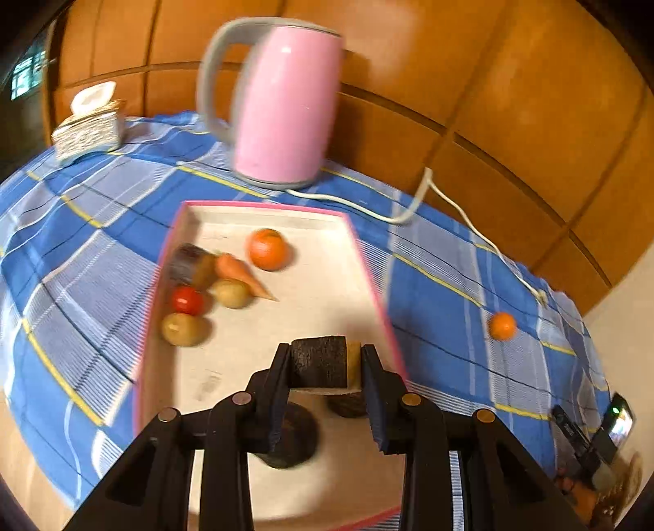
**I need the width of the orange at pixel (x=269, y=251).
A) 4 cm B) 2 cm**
A) 4 cm

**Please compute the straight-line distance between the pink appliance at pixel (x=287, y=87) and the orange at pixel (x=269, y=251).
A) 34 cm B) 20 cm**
B) 20 cm

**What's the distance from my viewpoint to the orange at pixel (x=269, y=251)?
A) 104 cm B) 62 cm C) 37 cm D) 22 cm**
D) 22 cm

